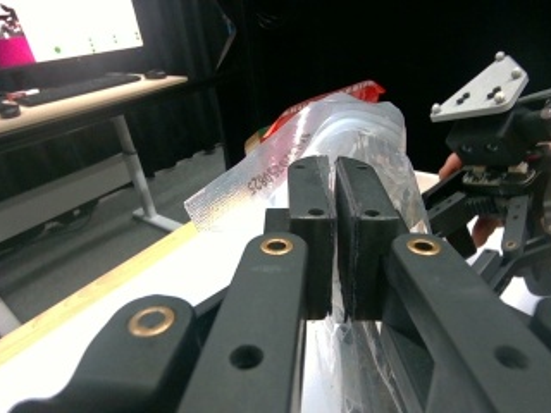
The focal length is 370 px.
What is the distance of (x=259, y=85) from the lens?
143.8 cm

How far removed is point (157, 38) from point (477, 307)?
242.0 centimetres

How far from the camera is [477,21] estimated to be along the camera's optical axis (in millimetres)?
873

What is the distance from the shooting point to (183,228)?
65.9 cm

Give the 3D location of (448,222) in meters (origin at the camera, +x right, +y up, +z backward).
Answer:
(0.120, -0.011, -0.250)

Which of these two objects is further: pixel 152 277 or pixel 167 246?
pixel 167 246

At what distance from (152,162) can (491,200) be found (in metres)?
2.48

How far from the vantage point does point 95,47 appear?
159.6 cm

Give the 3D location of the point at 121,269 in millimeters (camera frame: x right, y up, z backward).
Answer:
(-230, -94, -576)

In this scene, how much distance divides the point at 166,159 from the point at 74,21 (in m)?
1.15

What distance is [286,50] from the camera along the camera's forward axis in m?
1.34

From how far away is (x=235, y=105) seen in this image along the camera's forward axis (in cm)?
157.2

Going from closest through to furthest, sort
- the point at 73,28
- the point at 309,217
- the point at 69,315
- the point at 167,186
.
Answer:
the point at 309,217
the point at 69,315
the point at 73,28
the point at 167,186

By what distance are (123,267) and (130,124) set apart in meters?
1.96

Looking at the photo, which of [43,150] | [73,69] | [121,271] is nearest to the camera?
[121,271]

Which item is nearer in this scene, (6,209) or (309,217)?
(309,217)

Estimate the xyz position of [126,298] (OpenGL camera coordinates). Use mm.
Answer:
(-187, -117, -485)

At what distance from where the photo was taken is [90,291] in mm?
539

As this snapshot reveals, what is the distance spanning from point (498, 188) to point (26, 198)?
1.82m

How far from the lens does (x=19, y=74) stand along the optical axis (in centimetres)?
151.8

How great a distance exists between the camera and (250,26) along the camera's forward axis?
1338 millimetres

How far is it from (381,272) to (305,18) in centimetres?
131.2

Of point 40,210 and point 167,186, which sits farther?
point 167,186
